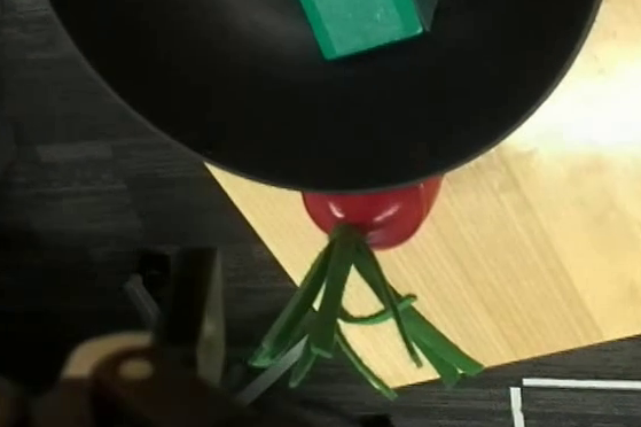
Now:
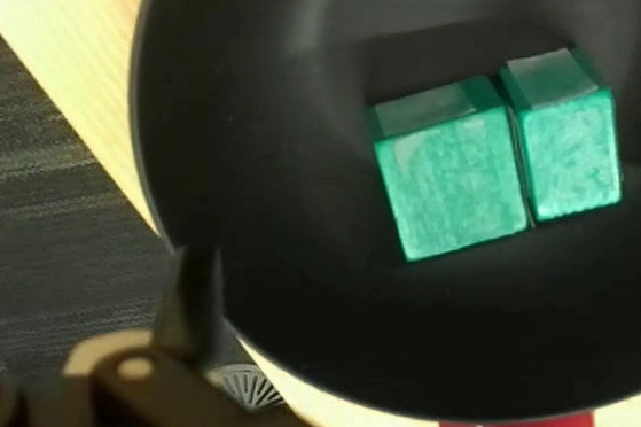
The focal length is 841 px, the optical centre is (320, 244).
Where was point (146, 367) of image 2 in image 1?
on the gripper
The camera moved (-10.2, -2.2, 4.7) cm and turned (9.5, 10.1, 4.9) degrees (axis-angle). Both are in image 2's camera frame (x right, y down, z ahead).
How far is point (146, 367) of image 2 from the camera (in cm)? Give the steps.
In image 1: it moves with the camera, so can't triangulate
Depth by eye ≈ 11.3 cm
